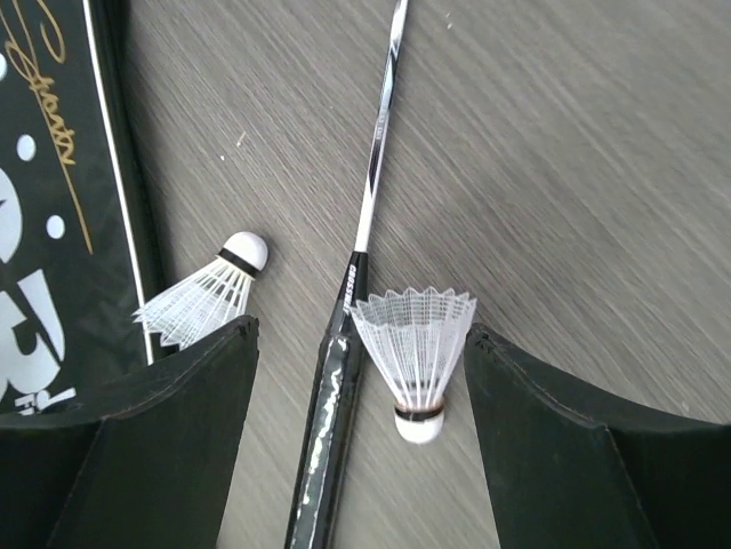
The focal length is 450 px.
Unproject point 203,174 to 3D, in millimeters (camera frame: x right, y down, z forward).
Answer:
(-108, -66, 294)

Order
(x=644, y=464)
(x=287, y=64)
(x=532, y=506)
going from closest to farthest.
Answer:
(x=644, y=464) < (x=532, y=506) < (x=287, y=64)

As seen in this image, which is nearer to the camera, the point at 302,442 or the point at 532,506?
the point at 532,506

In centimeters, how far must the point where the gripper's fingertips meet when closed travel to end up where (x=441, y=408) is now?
11.0

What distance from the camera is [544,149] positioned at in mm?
242

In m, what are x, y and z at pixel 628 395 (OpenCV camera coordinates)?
(0.135, 0.063, 0.229)

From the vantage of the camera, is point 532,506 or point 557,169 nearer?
point 532,506

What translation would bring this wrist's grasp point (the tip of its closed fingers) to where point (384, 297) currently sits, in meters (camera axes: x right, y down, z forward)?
(0.013, -0.004, 0.110)

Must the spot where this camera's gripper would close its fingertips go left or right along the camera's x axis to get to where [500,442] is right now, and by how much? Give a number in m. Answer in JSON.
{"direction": "right", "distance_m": 0.035}

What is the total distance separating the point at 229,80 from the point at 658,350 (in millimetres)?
298

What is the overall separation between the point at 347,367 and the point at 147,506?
6.80 inches

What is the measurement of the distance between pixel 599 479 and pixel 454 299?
0.568 ft

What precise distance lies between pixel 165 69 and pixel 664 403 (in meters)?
0.364

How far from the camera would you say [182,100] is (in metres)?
0.299

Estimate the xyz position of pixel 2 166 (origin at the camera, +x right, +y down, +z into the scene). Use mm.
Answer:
(-263, -78, 320)

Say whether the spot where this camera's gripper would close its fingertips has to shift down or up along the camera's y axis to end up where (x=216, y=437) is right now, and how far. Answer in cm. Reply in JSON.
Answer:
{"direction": "down", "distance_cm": 2.2}

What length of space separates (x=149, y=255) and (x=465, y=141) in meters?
0.207

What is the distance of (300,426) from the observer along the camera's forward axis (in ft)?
0.898

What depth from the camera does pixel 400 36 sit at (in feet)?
0.840

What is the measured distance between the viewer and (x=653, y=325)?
0.745 feet

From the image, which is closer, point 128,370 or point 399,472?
point 399,472

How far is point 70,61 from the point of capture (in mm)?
290

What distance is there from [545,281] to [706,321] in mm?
79

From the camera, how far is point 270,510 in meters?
0.277

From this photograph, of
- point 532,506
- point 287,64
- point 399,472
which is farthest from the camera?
point 287,64

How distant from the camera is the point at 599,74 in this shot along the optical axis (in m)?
0.236

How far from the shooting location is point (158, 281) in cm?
28.5
